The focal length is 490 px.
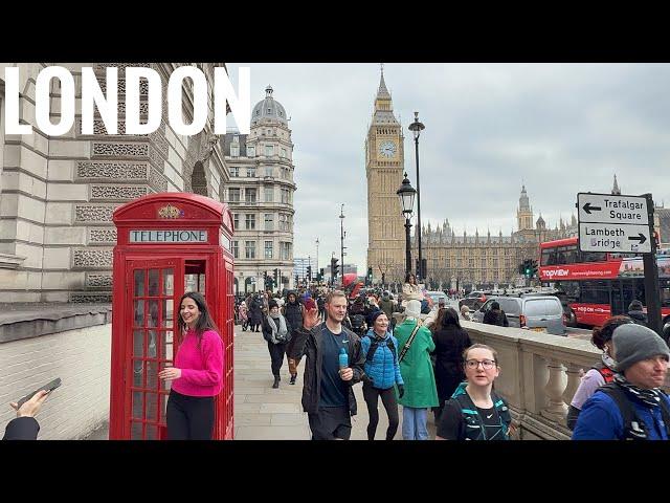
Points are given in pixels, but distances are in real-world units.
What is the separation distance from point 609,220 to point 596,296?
65.0 feet

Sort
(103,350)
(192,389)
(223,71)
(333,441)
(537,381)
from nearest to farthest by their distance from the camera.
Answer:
(333,441), (192,389), (537,381), (103,350), (223,71)

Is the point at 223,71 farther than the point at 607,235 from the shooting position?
Yes

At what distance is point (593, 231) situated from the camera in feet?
14.5

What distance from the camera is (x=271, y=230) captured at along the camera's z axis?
66375 mm

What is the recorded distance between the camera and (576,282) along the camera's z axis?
2395 centimetres

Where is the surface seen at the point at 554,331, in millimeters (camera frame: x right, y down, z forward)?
(7111, 2596, 15797)

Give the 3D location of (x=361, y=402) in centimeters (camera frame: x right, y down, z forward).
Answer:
(47, 267, 859)

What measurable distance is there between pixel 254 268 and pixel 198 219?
61.8 meters

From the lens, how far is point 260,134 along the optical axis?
2623 inches

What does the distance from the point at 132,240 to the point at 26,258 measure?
3.73 meters

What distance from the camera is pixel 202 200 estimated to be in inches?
194

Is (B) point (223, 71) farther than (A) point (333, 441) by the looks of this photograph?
Yes

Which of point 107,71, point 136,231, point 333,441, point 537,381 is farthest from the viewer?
point 107,71

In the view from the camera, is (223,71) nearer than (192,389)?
No

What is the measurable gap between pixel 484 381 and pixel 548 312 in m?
14.8

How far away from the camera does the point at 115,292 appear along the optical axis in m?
4.68

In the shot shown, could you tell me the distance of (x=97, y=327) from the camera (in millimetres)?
6535

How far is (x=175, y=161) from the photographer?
9.80 m

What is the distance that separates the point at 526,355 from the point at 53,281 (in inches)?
280

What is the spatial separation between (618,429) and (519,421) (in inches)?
155

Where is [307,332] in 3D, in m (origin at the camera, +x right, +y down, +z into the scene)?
(-0.25, 0.73, 4.39)

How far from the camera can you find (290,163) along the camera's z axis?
68812mm
